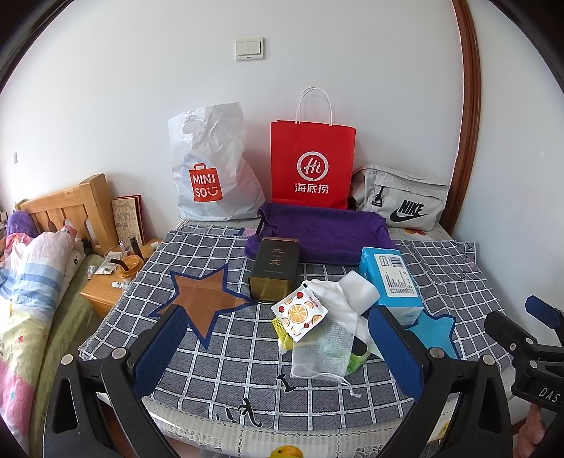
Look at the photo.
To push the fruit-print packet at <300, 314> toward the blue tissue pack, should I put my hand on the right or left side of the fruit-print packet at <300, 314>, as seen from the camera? left
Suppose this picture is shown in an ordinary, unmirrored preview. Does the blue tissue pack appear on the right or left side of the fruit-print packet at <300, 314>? right
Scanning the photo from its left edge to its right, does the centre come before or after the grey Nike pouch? before
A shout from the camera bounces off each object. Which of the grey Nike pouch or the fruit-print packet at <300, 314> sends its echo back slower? the grey Nike pouch
